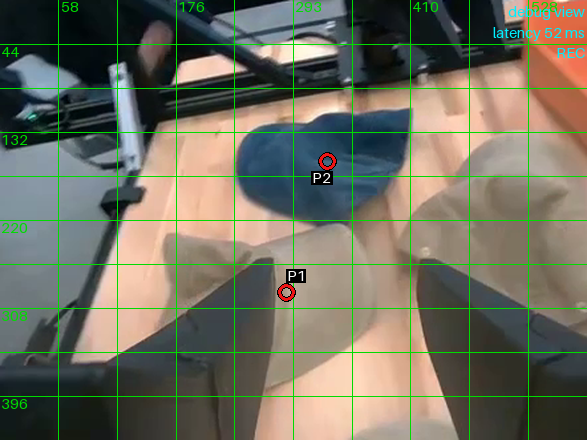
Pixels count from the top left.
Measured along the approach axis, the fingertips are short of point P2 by 36.5 centimetres.
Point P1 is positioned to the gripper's left.
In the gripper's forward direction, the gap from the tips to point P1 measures 23.5 centimetres.
